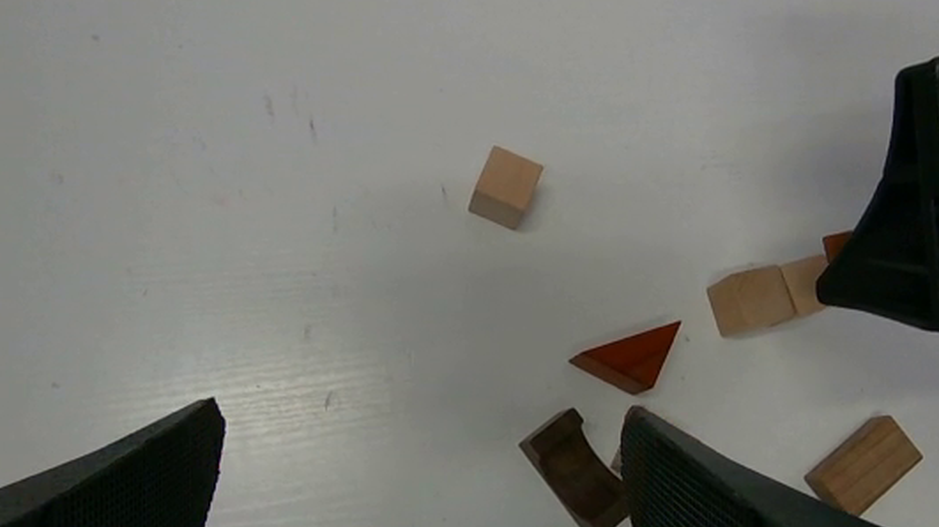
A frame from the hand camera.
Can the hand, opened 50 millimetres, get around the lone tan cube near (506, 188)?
yes
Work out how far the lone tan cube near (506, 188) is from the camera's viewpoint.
37.5 centimetres
